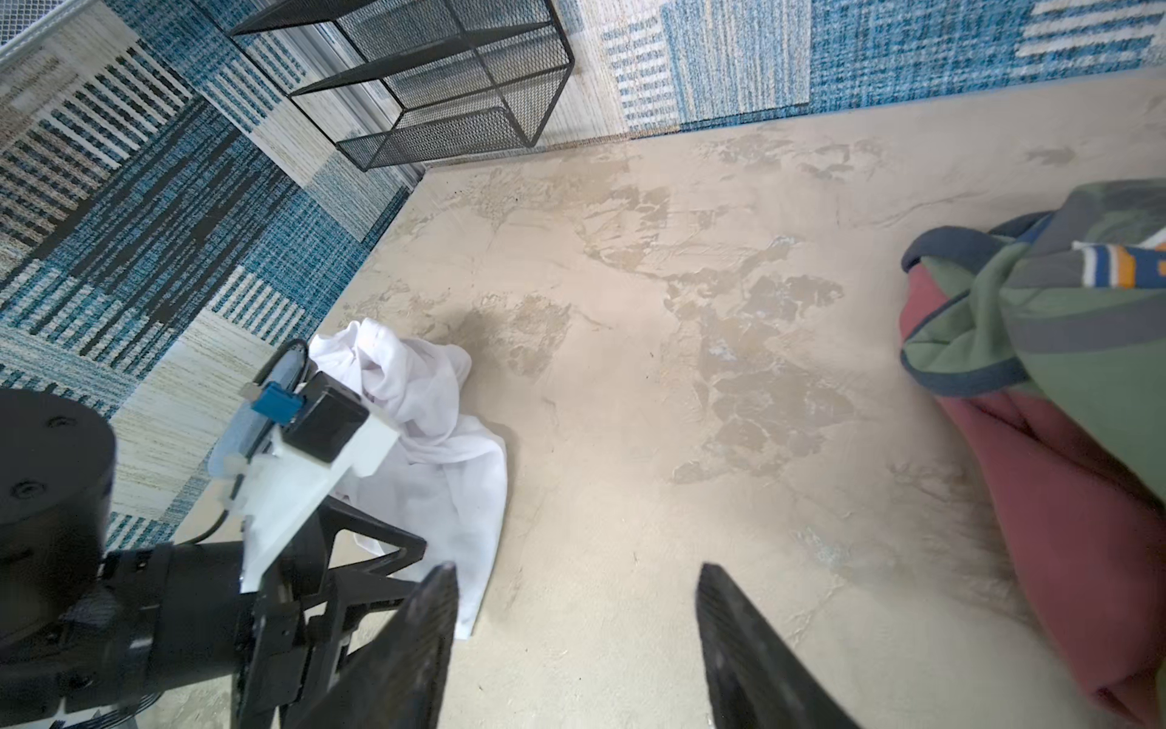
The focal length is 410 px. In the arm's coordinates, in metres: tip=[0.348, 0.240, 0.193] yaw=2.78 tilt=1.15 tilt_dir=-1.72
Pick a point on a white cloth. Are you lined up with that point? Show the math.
White cloth: pixel (435, 489)
Going straight down, the gripper lands at: (710, 642)
Offset right in the picture ≈ -0.203 m
Offset up in the picture ≈ 0.106 m
Picture right, in the arm's axes = (cos(yaw), sin(yaw)) = (cos(2.78), sin(2.78)) = (-0.935, 0.354)
Picture up, in the arm's axes = (-sin(yaw), cos(yaw)) = (-0.354, -0.935)
Move = offset right × picture right + offset up × picture up = -0.203 × (-0.935, 0.354) + 0.106 × (-0.354, -0.935) = (0.152, -0.171) m
New position = tip + move = (0.348, 0.240) + (0.152, -0.171) = (0.500, 0.069) m
Length of the move = √(0.152² + (-0.171)²) = 0.229 m
Lined up (within 0.02 m)? 0.229 ≥ 0.02, so no
